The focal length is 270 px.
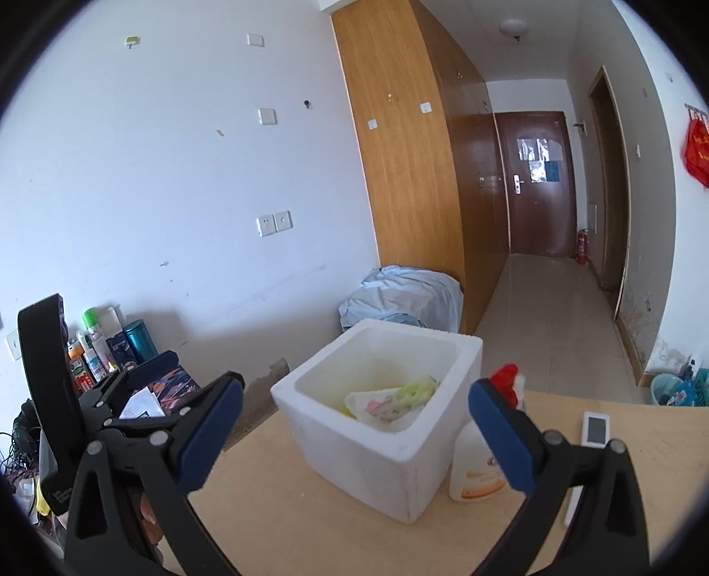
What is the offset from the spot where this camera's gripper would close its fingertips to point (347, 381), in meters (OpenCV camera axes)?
(-0.012, 0.069, 0.222)

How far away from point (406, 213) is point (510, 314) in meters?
1.222

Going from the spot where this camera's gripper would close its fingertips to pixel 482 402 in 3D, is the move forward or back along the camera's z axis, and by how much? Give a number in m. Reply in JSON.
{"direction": "back", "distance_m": 0.037}

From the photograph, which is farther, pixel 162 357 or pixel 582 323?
pixel 582 323

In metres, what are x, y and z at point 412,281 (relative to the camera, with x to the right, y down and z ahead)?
(0.334, -0.121, 1.555)

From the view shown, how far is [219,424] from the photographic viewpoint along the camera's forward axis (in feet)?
0.271

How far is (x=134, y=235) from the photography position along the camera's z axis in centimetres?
67.8

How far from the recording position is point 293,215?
4.020 ft

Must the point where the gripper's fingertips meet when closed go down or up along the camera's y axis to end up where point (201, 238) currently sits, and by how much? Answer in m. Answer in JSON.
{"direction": "up", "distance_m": 0.278}

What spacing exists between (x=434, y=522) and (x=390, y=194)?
1.633 m

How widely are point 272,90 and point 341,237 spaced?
2.986 ft

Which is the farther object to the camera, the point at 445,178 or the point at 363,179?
the point at 363,179

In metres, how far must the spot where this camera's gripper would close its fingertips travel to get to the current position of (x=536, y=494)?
0.097

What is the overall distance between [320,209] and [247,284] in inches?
22.03

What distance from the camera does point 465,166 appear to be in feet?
4.790

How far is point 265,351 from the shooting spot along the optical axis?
1.181m

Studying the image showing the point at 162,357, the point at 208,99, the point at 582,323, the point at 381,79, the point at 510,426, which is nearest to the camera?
the point at 510,426

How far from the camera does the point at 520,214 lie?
311.6 centimetres

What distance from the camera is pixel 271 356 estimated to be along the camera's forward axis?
121.2 cm

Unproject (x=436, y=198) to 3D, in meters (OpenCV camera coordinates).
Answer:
(0.462, -0.589, 1.418)

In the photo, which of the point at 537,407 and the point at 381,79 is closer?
the point at 537,407

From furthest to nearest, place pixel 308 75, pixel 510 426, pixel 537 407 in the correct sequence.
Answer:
pixel 308 75 → pixel 537 407 → pixel 510 426

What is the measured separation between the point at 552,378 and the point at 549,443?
1.650 meters

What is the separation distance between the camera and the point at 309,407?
0.784 feet

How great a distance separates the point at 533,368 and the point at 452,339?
4.869ft

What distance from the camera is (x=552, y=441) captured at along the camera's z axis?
0.199 feet

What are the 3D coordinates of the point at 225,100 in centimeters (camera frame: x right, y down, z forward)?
(-55.6, -86.1, 82.3)
